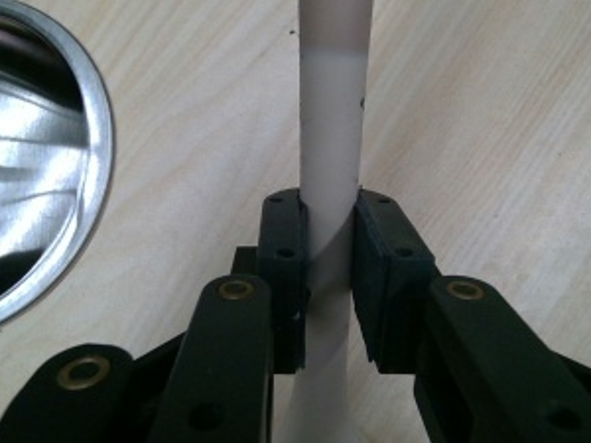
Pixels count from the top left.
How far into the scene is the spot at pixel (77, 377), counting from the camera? 6.1cm
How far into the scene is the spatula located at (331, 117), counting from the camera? 8.7cm
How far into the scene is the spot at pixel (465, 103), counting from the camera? 16.4cm
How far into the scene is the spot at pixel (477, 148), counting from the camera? 16.1cm
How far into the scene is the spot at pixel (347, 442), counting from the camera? 12.9cm
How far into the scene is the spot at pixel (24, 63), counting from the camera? 17.4cm
